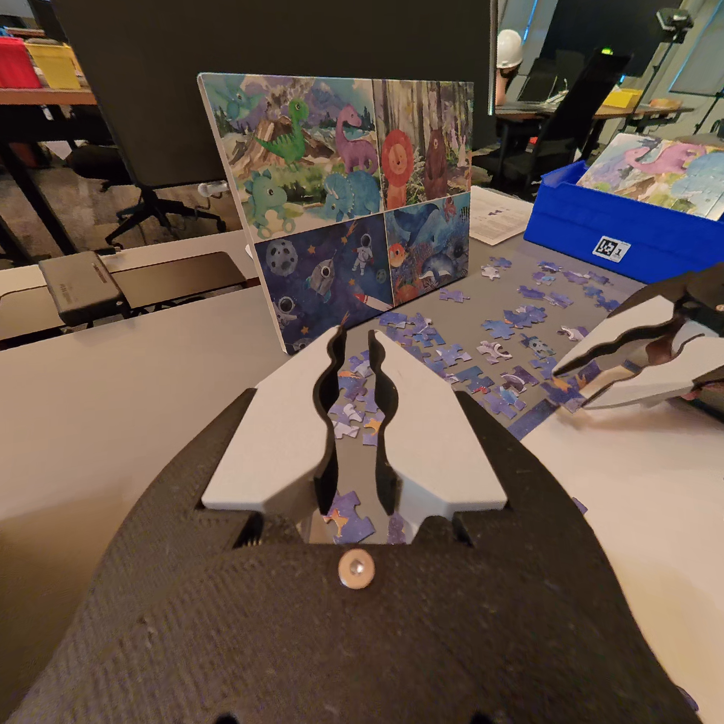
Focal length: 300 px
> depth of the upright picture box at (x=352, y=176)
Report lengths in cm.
29.4 centimetres
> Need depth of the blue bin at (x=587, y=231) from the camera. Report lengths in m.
0.488 metres
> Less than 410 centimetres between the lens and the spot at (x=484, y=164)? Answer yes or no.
Yes
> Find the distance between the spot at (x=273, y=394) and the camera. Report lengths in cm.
9.3 centimetres
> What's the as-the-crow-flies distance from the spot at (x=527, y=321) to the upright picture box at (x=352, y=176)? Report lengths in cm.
26.9 centimetres
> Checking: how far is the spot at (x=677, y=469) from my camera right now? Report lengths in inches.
9.8 inches
